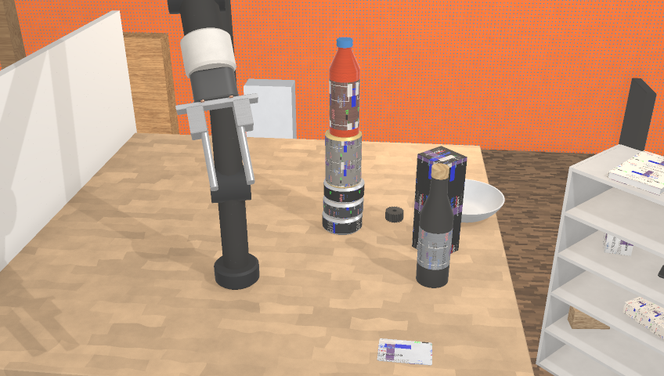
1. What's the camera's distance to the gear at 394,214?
4.7 ft
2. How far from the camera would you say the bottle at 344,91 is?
4.2 ft
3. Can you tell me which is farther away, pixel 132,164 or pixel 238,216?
Pixel 132,164
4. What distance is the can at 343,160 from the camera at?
4.4 ft
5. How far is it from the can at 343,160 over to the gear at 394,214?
0.6 ft
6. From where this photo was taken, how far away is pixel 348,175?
4.4 ft
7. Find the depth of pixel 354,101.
4.2 ft
